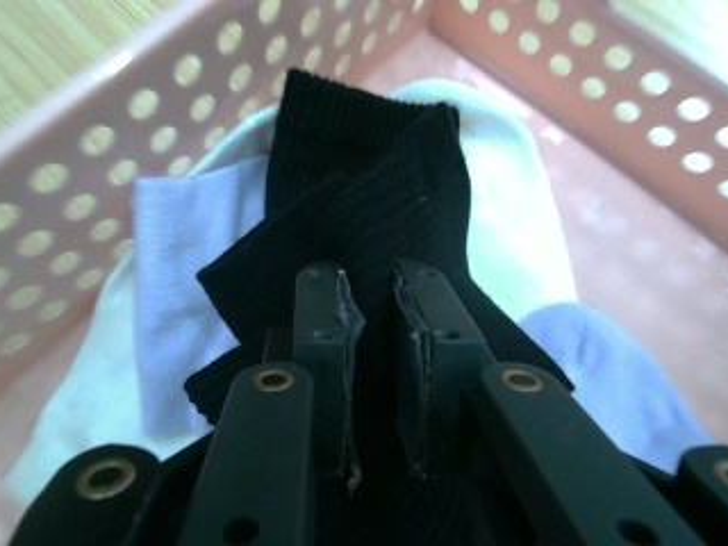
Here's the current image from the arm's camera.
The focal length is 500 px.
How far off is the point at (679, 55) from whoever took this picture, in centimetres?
approx. 16.6 centimetres

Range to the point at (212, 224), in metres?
approx. 0.156 metres

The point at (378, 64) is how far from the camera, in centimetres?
approx. 20.7 centimetres

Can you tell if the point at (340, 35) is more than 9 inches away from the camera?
no

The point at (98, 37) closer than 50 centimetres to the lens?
yes

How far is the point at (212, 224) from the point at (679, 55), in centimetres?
approx. 15.9 centimetres

